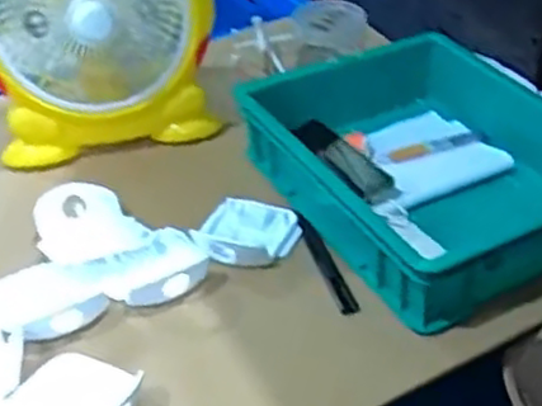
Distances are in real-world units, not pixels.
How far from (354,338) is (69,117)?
1.311ft

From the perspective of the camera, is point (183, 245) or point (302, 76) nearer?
point (183, 245)

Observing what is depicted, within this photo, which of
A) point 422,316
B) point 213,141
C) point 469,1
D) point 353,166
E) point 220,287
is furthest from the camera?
point 469,1

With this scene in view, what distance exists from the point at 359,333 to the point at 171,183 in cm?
30.1

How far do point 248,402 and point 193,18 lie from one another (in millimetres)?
418

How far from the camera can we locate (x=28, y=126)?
0.869 m

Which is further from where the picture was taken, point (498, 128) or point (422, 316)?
point (498, 128)

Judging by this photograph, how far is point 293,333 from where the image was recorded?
674 mm

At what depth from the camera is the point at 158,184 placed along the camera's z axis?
874 millimetres

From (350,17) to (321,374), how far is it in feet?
1.506

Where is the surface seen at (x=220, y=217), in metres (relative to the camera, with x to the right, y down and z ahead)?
(-0.046, 0.014, 0.786)

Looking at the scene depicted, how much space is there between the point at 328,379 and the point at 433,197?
0.237 m

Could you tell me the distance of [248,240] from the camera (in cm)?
74.2

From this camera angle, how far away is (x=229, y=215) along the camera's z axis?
79.1 centimetres

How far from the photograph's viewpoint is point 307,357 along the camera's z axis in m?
0.653

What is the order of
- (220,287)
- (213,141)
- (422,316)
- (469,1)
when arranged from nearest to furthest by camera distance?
(422,316), (220,287), (213,141), (469,1)

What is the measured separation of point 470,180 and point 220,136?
0.284m

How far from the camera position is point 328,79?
2.882ft

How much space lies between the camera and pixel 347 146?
0.834m

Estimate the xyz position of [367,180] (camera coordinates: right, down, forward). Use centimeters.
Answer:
(9.6, -2.2, 79.9)

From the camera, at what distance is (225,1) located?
146.9 centimetres

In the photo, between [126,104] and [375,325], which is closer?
[375,325]

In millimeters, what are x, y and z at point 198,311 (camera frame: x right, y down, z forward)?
(-60, 92, 701)
